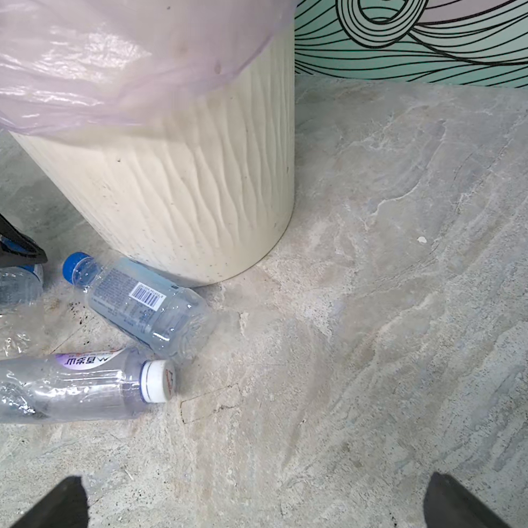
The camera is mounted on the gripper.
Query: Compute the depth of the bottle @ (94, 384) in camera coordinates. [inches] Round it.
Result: 11 inches
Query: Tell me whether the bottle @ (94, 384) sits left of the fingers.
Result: yes
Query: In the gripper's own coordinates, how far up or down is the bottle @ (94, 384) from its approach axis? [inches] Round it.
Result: 4 inches down
